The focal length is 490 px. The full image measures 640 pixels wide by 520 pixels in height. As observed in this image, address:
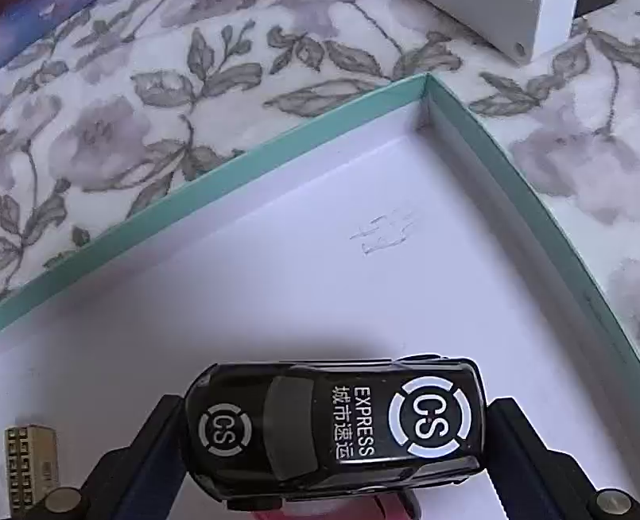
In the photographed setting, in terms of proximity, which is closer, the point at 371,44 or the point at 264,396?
the point at 264,396

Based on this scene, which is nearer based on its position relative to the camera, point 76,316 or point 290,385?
point 290,385

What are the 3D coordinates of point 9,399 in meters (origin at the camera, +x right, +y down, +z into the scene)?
(-0.154, 0.068, 0.199)

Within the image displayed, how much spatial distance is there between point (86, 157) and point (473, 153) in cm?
20.5

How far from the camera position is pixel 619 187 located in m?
0.17

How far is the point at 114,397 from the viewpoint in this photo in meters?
0.19

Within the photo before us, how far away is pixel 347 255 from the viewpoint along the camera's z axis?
186 millimetres

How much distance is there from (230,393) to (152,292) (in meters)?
0.11

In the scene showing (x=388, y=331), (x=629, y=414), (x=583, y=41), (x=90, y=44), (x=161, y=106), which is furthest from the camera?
(x=90, y=44)

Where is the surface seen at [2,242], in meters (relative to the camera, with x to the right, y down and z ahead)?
(-0.187, -0.011, 0.245)

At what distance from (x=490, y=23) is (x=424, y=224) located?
110 millimetres

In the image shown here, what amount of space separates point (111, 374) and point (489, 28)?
23.4 centimetres

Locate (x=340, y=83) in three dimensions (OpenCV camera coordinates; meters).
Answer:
(0.010, -0.086, 0.226)

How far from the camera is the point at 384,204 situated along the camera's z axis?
0.626ft

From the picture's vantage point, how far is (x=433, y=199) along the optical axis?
18.7 cm

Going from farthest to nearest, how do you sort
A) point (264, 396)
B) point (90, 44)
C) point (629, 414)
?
1. point (90, 44)
2. point (629, 414)
3. point (264, 396)

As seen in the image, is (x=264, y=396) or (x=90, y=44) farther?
(x=90, y=44)

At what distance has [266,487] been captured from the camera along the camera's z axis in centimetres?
9.5

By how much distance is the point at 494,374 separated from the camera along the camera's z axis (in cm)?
15.5

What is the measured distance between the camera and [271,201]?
0.20 metres

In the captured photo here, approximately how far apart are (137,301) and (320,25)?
17.1 centimetres

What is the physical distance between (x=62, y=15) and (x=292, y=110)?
0.26 meters

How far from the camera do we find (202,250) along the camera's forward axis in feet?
0.66
